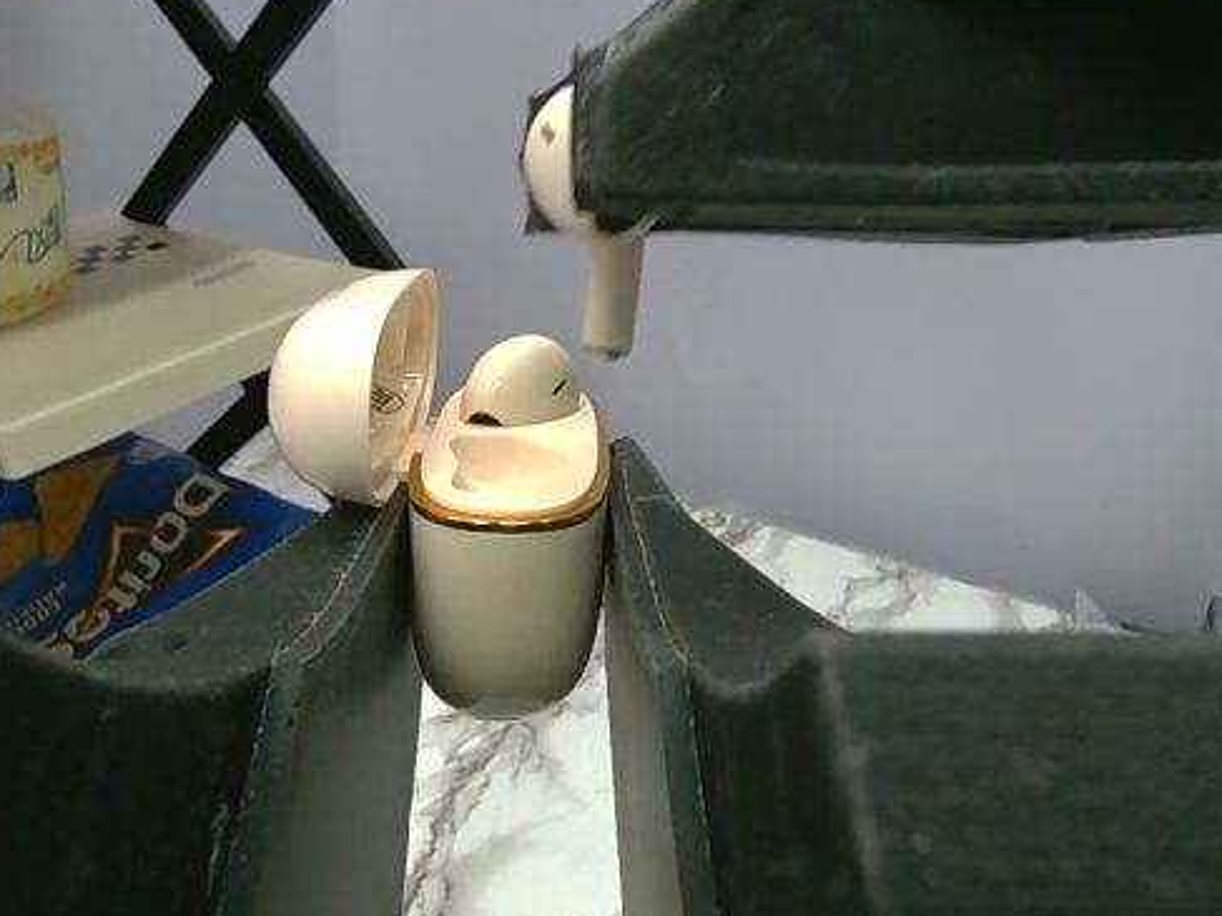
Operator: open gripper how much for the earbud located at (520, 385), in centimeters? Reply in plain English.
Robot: Approximately 1.4 cm.
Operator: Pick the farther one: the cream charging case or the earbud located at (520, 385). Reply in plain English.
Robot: The earbud, by depth.
